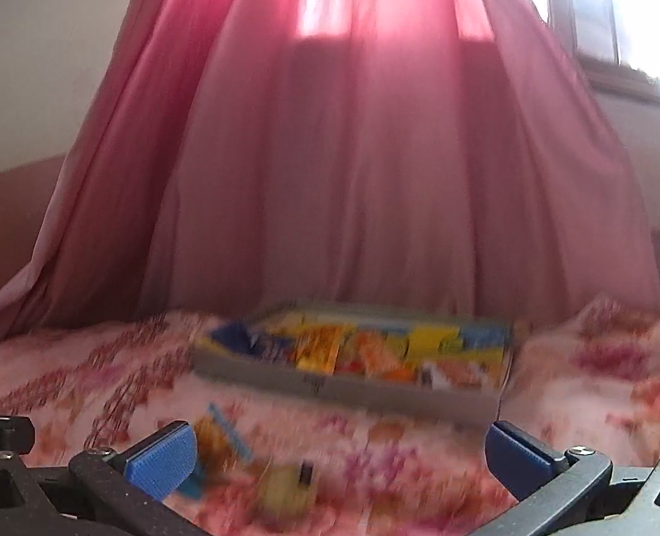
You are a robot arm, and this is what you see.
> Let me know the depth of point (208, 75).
~68.5 cm
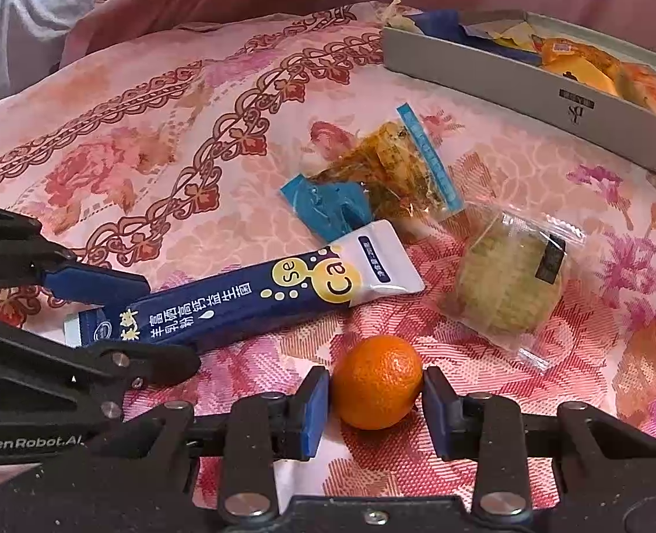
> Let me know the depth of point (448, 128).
~24.6 cm
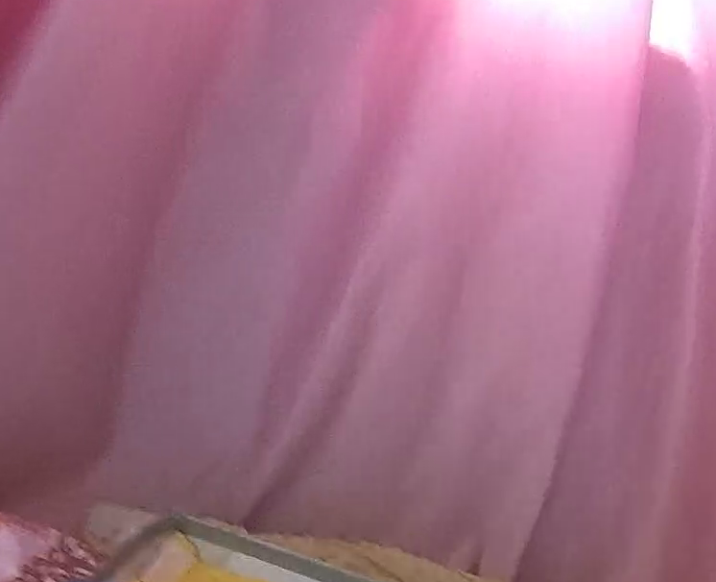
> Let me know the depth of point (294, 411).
~57.8 cm
